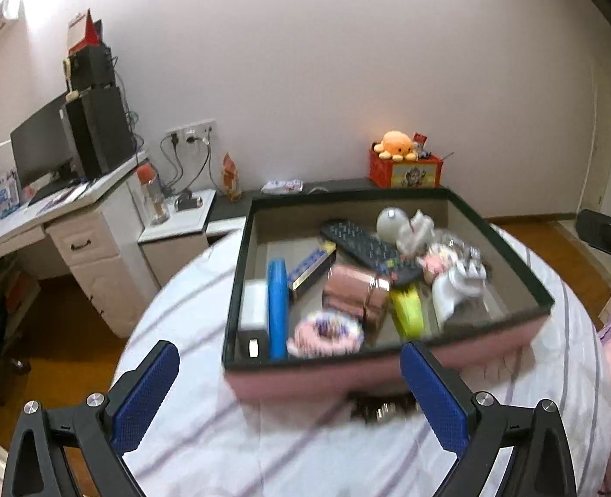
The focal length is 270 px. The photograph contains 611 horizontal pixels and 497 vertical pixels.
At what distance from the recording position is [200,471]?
12.3 cm

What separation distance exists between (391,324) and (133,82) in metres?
1.373

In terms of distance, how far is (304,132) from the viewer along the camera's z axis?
3.901ft

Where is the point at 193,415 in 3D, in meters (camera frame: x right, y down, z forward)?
(-0.083, 0.125, 0.159)

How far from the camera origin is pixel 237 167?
122.6 centimetres

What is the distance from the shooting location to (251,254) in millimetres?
276

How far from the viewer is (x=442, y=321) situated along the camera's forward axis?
199mm

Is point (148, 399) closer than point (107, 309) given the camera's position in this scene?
Yes

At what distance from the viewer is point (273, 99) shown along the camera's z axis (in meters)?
1.076

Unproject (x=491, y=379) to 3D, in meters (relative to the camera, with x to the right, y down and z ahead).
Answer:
(0.160, 0.106, 0.165)

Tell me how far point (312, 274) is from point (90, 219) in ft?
2.788

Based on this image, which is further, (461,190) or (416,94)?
(461,190)

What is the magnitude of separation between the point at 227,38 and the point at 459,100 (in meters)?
1.235

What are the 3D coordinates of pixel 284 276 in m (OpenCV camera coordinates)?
(-0.018, 0.025, 0.232)

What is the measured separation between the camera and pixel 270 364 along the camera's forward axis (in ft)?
0.487

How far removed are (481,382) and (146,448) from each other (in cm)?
27.0

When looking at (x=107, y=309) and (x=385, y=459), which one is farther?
(x=107, y=309)

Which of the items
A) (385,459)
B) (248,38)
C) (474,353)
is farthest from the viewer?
(248,38)

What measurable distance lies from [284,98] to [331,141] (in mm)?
311

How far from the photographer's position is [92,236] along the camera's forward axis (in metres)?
0.722

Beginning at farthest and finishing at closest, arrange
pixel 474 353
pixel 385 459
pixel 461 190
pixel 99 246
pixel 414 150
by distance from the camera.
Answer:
1. pixel 461 190
2. pixel 414 150
3. pixel 99 246
4. pixel 474 353
5. pixel 385 459

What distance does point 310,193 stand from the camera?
33.4 centimetres

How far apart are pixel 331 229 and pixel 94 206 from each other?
823 millimetres
